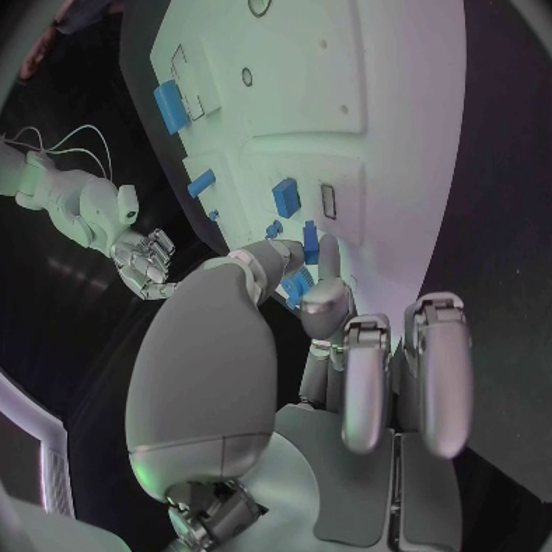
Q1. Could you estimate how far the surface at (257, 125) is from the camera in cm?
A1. It's 14.4 cm away.

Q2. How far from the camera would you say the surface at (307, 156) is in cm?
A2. It's 13.0 cm away.

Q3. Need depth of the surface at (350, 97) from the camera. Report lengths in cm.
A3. Approximately 8.3 cm.

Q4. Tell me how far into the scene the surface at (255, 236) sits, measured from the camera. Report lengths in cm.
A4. About 29.0 cm from the camera.

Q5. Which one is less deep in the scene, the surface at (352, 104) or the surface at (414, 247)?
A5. The surface at (352, 104) sits closer.

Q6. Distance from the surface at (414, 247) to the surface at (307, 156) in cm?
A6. About 9.3 cm.

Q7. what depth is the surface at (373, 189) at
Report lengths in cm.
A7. About 11.1 cm from the camera.

